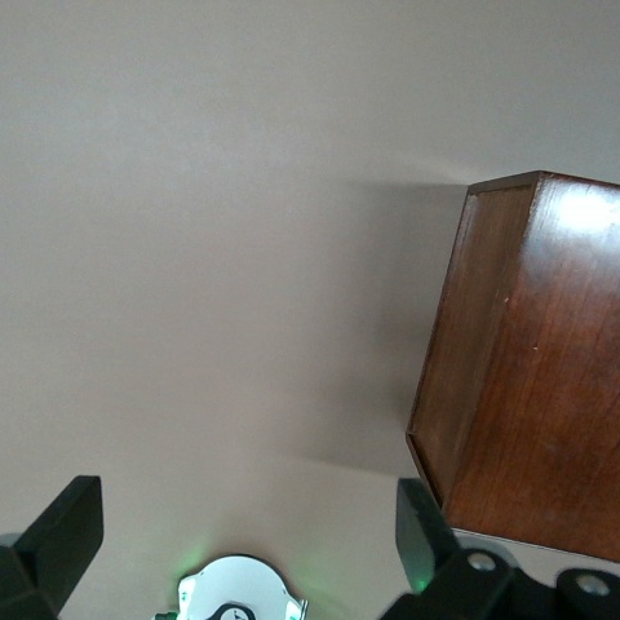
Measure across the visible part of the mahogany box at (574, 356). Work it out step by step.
Actual size ≈ 34.2 cm
Edges: (540, 545), (606, 184)
Size in pixels = √((606 - 540)² + (545 - 184)²) = 367 px
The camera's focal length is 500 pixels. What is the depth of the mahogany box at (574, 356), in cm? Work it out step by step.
Distance = focal length × actual size / size in pixels = 500 × 34.2 / 367 = 46.6 cm
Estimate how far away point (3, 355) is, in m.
0.722
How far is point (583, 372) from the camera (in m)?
0.451
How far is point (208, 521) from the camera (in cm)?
74.8
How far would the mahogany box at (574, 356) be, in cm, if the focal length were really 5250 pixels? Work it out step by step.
Distance = focal length × actual size / size in pixels = 5250 × 34.2 / 367 = 489.2 cm
